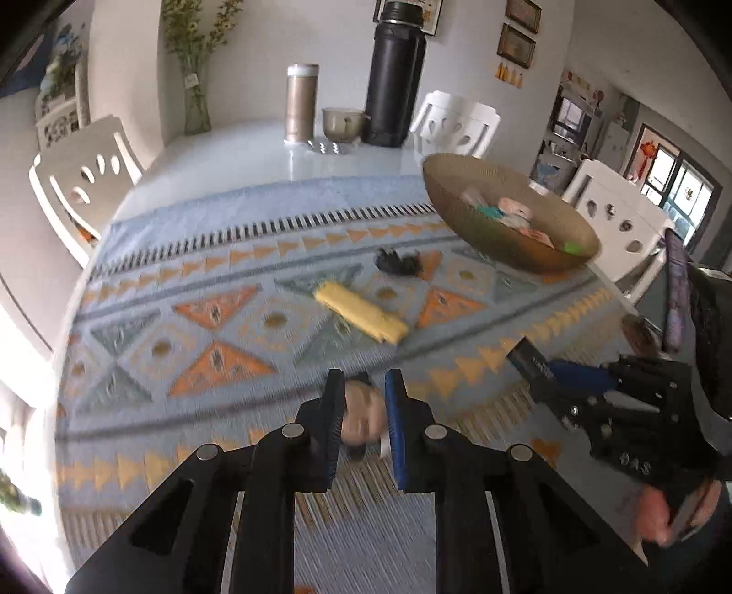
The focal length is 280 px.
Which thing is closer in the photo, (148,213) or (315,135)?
(148,213)

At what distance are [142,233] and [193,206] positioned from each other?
83 mm

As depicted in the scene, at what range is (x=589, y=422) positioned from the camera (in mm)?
108

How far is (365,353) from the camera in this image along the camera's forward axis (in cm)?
20.4

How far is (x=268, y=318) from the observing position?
0.215m

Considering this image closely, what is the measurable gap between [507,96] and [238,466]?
162.3cm

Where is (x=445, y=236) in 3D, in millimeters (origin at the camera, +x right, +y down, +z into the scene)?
(103, -85, 331)

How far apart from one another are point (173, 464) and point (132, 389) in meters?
0.069

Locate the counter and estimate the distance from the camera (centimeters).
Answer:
(319, 159), 47.6 centimeters

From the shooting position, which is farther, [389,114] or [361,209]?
[389,114]

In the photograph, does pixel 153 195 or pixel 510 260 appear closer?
pixel 510 260

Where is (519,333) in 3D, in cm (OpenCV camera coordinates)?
(14.8, 2.7, 23.7)

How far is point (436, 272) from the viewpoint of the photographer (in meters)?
0.281

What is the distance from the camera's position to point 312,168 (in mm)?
440

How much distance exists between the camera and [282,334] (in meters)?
0.206

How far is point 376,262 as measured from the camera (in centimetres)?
26.2

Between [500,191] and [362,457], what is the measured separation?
43.9cm

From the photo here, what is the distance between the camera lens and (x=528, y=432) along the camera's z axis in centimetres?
17.0
